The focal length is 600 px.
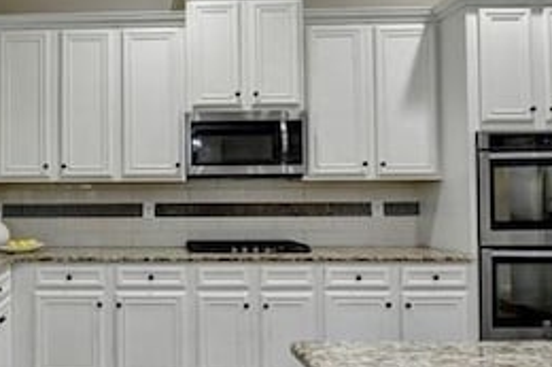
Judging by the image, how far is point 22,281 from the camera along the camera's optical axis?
3.46m

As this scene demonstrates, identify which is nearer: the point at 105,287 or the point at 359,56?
the point at 105,287

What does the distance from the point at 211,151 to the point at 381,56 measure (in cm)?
128

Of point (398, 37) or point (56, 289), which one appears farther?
point (398, 37)

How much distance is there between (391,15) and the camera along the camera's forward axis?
4.24 metres

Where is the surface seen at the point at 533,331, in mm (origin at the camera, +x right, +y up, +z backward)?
(1439, -873, -3953)

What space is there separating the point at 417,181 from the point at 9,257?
9.13 ft

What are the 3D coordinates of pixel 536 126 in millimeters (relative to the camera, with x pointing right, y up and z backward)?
(1465, 335, -4009)

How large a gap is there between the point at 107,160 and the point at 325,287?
1599mm

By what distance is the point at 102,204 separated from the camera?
4168 mm

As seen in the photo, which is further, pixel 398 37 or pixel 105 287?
pixel 398 37

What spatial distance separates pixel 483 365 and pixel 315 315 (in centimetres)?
232

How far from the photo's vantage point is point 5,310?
323cm

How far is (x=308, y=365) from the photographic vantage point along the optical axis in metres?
1.55

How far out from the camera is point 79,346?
11.6 ft

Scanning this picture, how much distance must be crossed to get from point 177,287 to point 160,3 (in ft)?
6.86

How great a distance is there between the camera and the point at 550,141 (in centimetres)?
399

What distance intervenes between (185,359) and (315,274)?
3.09ft

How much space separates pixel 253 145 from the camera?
13.2 feet

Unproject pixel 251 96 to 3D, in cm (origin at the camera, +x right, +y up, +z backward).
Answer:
(-19, 56, -396)

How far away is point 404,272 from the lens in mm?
3885
